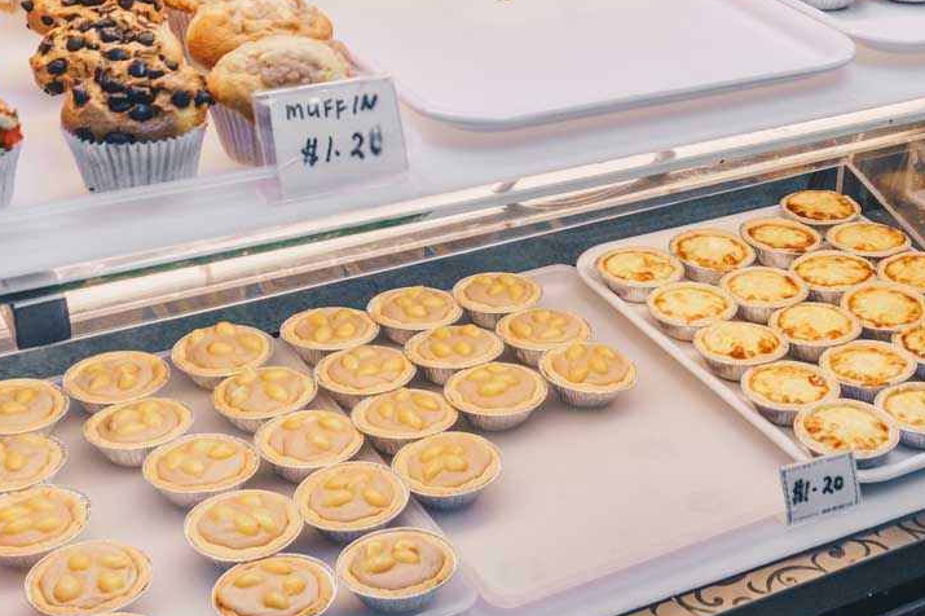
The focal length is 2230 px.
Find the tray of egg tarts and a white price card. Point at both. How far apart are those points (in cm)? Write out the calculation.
Tray of egg tarts: pixel (846, 334), depth ≈ 142.5 cm
White price card: pixel (334, 135), depth ≈ 104.3 cm
Gap across the image ≈ 30.5 cm
Depth gap = 142.5 - 104.3 = 38.2 cm
Straight-line distance = √(gap across the image² + depth gap²) = √(30.5² + 38.2²) = 48.9 cm
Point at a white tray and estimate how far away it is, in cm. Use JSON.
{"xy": [551, 30], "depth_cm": 121.7}
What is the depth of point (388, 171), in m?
1.059
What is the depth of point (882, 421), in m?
1.337
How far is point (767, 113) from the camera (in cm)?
116.4
